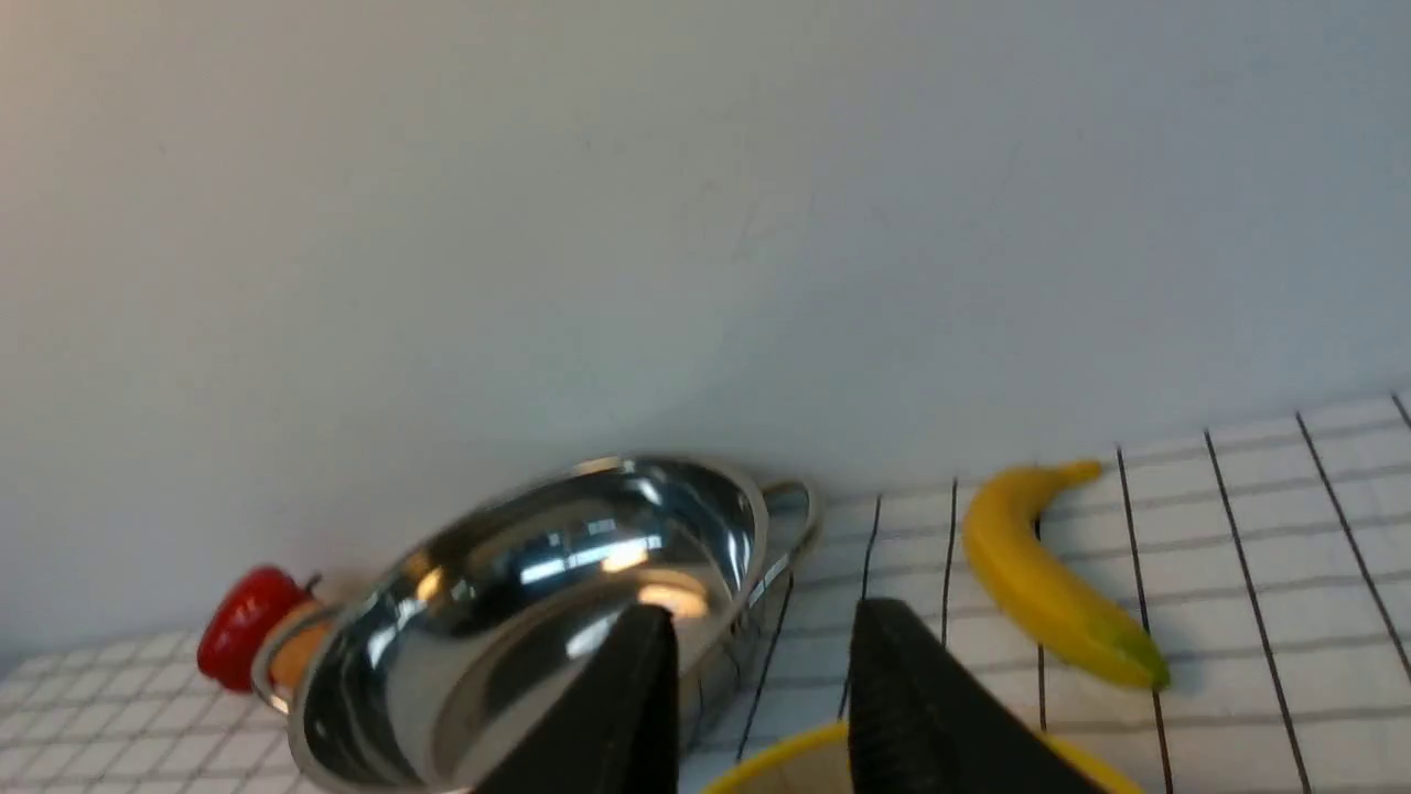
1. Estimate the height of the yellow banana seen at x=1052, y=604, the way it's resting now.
around 3.2 centimetres
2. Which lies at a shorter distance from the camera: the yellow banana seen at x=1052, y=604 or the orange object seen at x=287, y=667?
the yellow banana
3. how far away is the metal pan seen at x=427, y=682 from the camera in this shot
around 62.3 centimetres
